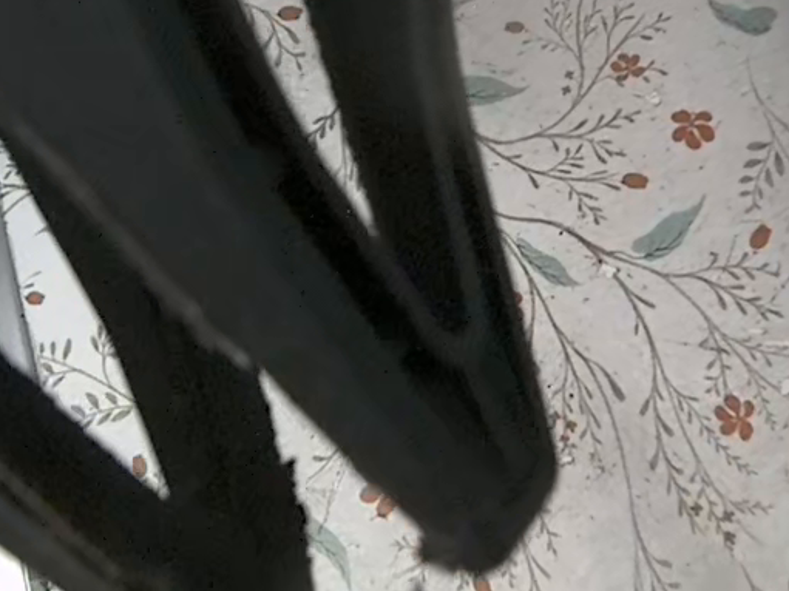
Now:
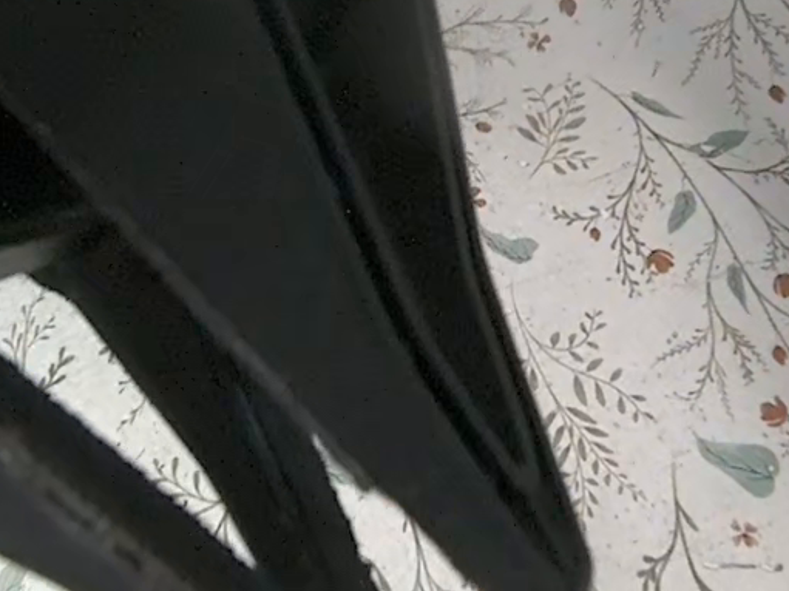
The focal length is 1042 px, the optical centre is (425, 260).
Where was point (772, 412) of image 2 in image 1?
out of view
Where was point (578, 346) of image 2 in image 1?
out of view
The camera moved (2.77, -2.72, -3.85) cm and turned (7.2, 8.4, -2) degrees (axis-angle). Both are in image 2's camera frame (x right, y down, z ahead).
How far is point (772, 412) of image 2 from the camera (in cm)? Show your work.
In image 1: out of view, so can't triangulate
Estimated depth ≈ 41.8 cm
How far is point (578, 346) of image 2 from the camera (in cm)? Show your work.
In image 1: out of view, so can't triangulate
Estimated depth ≈ 43.8 cm
